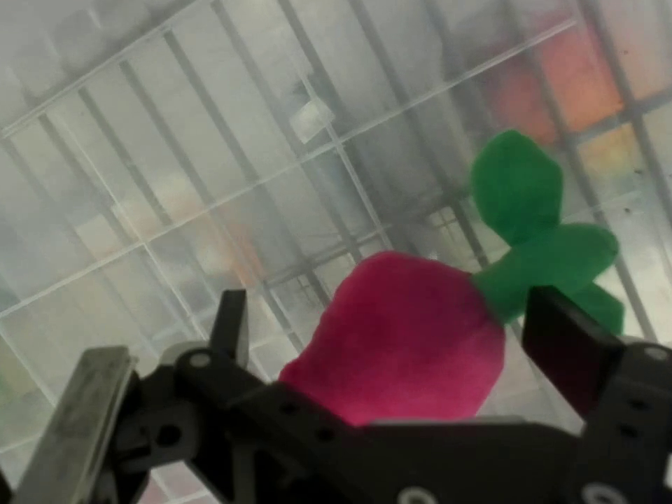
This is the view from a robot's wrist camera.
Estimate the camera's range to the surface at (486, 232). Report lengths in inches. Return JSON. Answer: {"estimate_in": 7.6}
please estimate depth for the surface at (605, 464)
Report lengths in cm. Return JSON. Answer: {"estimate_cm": 7.7}
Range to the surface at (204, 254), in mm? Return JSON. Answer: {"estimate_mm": 207}
